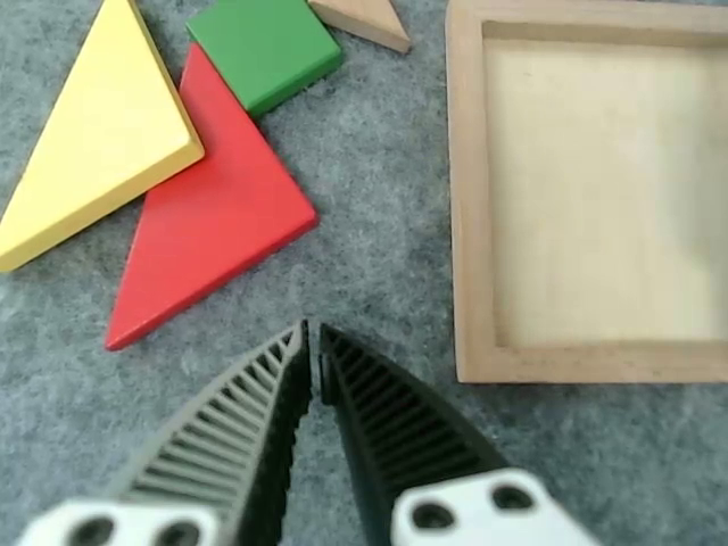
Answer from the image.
<question>Along the viewing direction, how far away is the flat red wooden triangle at 217,222?</question>
<answer>around 14.5cm</answer>
<question>Estimate depth: the grey counter at 375,251.</question>
<answer>around 15.5cm</answer>
<question>camera to the yellow wooden triangle at 104,137 distance pls</question>
<answer>around 14.1cm</answer>
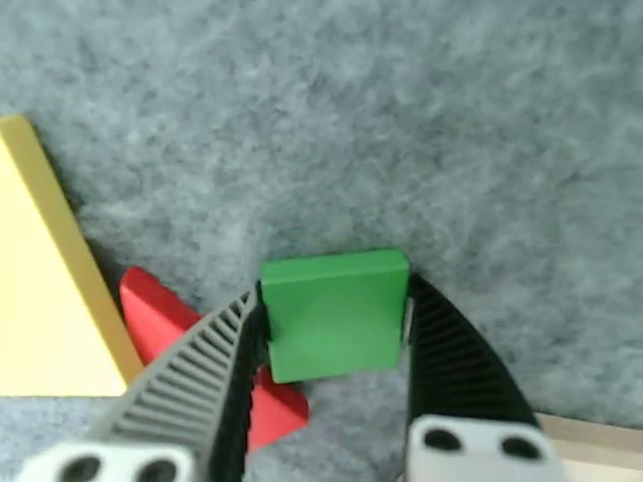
<question>Along the viewing direction, how far away is the green square at 335,311?</question>
<answer>around 11.2cm</answer>
<question>Estimate depth: the red triangle at 162,315.</question>
<answer>around 11.6cm</answer>
<question>camera to pixel 515,328 distance pls</question>
<answer>around 12.1cm</answer>
